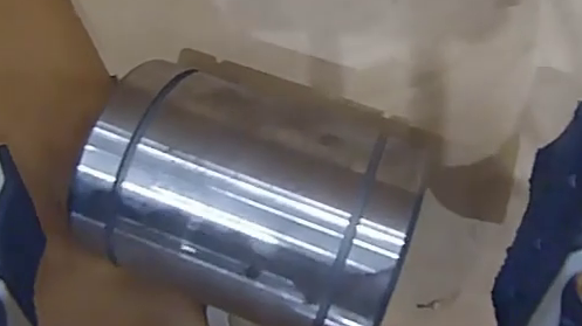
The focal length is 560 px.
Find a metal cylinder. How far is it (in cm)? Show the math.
Position in the image: (281, 207)
Endpoints: (90, 130), (403, 255)
Size in pixels = √((403 − 90)² + (255 − 130)²) = 337 px
Real size ≈ 6.7 cm
Depth = focal length × real size / size in pixels = 560 × 6.7 / 337 = 11.1 cm
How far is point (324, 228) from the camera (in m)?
0.106
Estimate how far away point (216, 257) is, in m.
0.111
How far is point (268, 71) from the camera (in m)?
0.144
